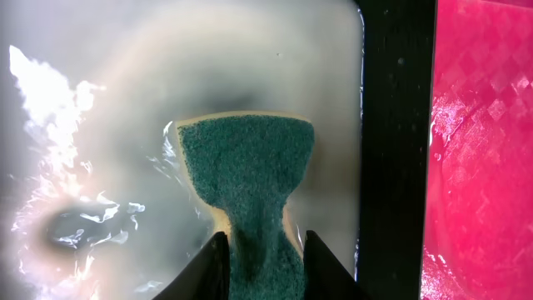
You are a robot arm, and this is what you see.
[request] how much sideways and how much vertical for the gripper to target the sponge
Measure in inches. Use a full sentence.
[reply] Aiming the tool tip at the sponge without moving forward requires 0.3 inches to the left and 1.1 inches up.
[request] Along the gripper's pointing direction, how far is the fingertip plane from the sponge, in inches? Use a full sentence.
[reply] Depth-wise, along the approach, the sponge lies in front of the fingers by 0.7 inches.
